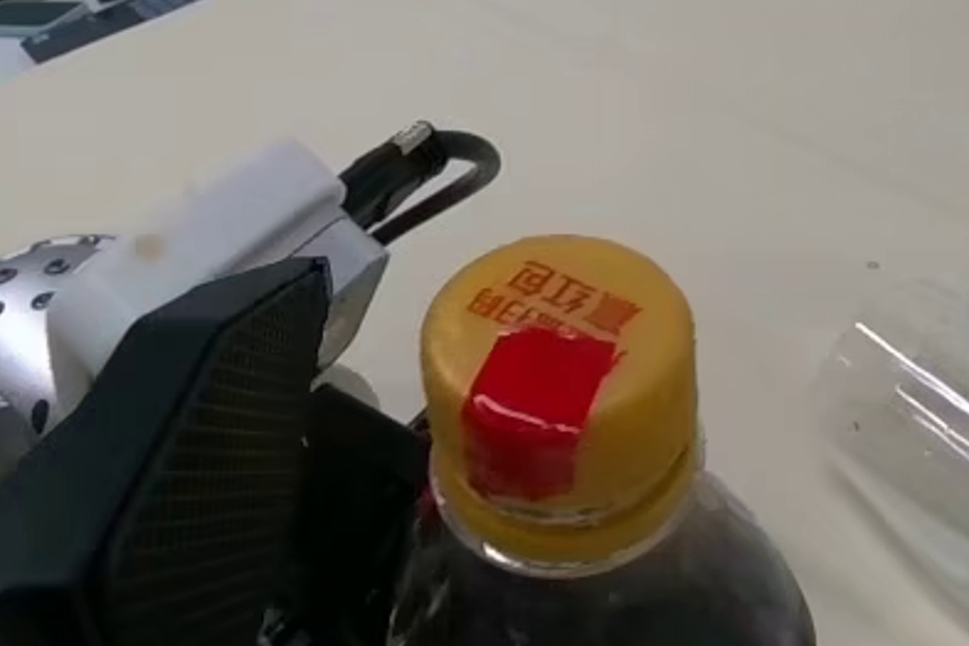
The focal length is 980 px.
In a top-to-bottom list of what's in the photo, would the yellow cap seen at (560, 336) be placed ahead of the bottle seen at (600, 627)? Answer: yes
If the robot must leave behind whichever item appears nearer the top of the photo, which of the yellow cap seen at (560, 336) or the bottle seen at (600, 627) does it take? Answer: the bottle
